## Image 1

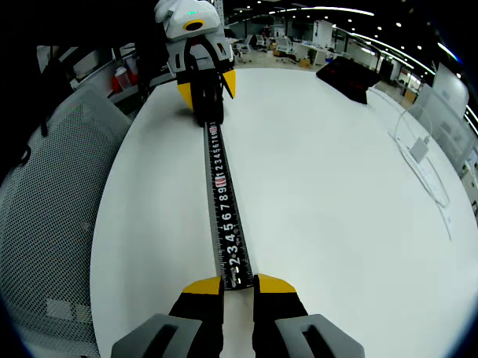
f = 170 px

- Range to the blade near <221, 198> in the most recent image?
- About 162 millimetres from the camera.
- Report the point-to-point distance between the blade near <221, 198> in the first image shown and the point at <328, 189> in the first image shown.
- Close to 121 millimetres.
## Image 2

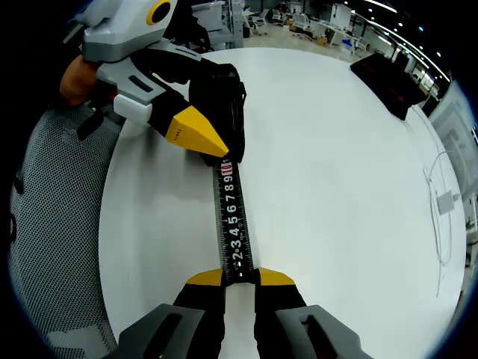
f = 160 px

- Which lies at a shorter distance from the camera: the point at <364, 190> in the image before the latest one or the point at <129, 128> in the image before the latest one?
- That would be the point at <364, 190> in the image before the latest one.
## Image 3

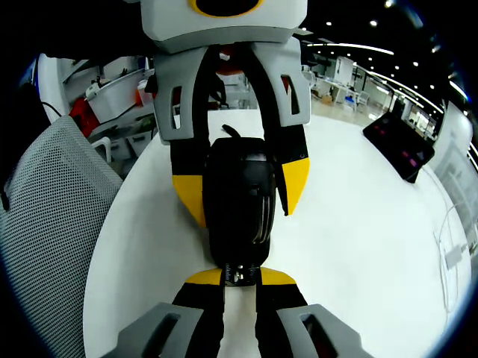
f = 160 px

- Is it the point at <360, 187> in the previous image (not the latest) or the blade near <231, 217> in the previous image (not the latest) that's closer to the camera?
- The blade near <231, 217> in the previous image (not the latest) is nearer the lens.
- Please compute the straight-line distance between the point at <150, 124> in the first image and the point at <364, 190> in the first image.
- Around 371 millimetres, point to point.
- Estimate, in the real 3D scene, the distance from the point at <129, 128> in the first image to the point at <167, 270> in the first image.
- Somewhere around 297 millimetres.
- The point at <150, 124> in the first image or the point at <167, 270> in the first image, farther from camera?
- The point at <150, 124> in the first image lies farther out.
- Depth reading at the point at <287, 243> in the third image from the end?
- Close to 139 millimetres.
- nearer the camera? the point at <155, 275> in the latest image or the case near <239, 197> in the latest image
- The case near <239, 197> in the latest image sits closer.
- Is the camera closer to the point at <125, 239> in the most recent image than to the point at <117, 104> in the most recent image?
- yes
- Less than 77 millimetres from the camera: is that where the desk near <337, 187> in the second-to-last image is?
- no
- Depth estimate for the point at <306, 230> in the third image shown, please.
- It's 155 millimetres away.
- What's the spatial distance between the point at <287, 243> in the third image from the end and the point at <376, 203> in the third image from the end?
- Approximately 138 millimetres.
